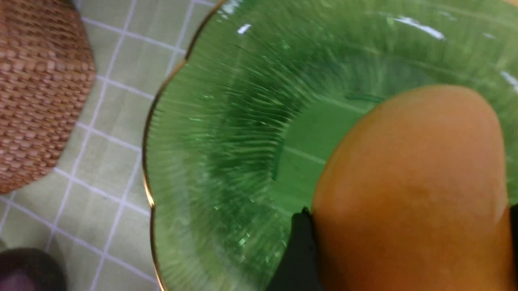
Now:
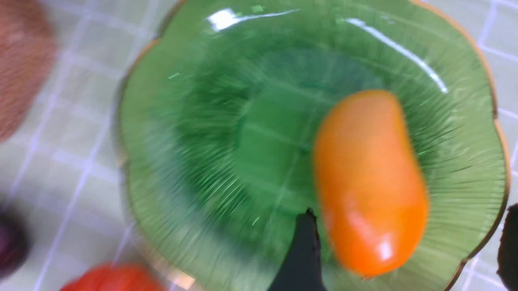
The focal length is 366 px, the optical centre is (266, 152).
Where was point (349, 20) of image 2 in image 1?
[401, 19]
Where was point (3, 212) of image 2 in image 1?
[46, 248]
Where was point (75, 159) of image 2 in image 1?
[112, 192]
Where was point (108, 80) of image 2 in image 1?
[141, 107]
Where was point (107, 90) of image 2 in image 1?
[140, 117]
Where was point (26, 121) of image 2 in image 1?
[64, 154]
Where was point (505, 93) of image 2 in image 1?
out of view
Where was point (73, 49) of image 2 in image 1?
[106, 76]
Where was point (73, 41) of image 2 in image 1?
[105, 68]
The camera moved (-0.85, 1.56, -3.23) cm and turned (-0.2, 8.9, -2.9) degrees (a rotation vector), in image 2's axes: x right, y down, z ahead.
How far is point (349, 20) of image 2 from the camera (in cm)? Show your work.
In image 1: (401, 19)
Lens distortion: small
Without the rotation = (401, 19) rotated by (0.2, -8.9, 2.9) degrees = (346, 29)
Shift in y = 29 − 20 = 9 px, too small to triangulate
Depth ≈ 25.4 cm
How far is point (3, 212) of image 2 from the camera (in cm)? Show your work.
In image 1: (46, 248)
Lens distortion: small
Without the rotation = (46, 248) rotated by (0.2, -8.9, 2.9) degrees = (-45, 244)
Shift in x = -45 − 3 = -48 px
Pixels from centre = -45 − 266 = -311 px
Depth = (focal length × move right − pixels from centre × move ahead) ÷ shift = (366 × (-0.85) − (-311) × (-3.23)) ÷ (-48) = (-311.1 − 1004.53) ÷ (-48) = -1315.63 ÷ (-48) = 27.4 cm
